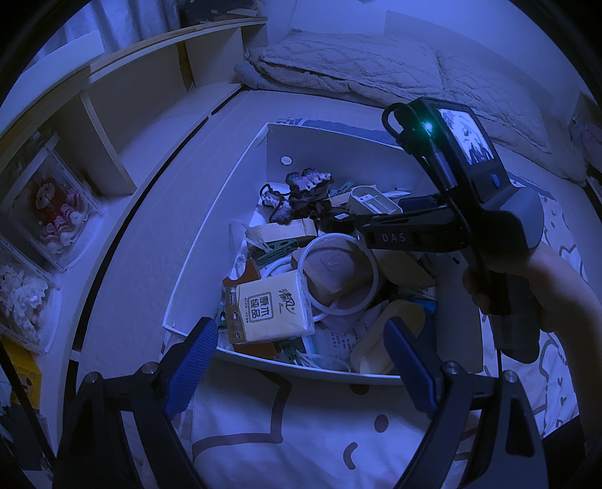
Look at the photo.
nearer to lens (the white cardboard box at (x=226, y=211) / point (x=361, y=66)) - The white cardboard box at (x=226, y=211).
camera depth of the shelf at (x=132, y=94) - 432 millimeters.
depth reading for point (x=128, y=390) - 55 millimeters.
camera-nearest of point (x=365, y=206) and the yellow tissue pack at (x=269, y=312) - The yellow tissue pack at (x=269, y=312).
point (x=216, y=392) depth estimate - 205 millimeters.
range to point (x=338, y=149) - 316 millimeters.
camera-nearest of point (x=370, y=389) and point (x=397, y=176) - Point (x=370, y=389).
